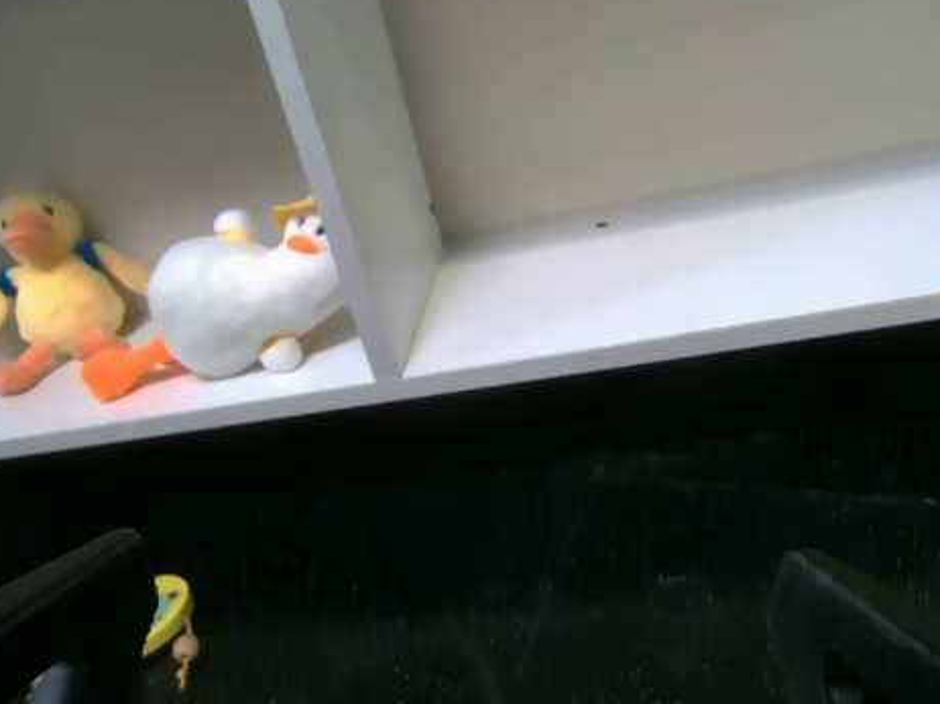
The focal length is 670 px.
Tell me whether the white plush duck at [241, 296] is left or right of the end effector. The white plush duck at [241, 296]? left.
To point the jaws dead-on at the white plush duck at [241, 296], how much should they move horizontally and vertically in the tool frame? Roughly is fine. Shift 0.12m left and 0.07m down.
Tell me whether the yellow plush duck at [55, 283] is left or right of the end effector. The yellow plush duck at [55, 283]? left.
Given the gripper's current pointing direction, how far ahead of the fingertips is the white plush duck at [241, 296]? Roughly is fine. The white plush duck at [241, 296]: 0.24m.
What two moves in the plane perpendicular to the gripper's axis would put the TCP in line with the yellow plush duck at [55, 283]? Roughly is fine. Move 0.28m left and 0.10m down.
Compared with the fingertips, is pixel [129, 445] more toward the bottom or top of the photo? Pixel [129, 445] is nearer the top of the photo than the fingertips.
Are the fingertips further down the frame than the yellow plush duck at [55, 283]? Yes.
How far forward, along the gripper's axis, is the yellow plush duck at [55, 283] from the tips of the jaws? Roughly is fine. Roughly 0.32m ahead of the tips.
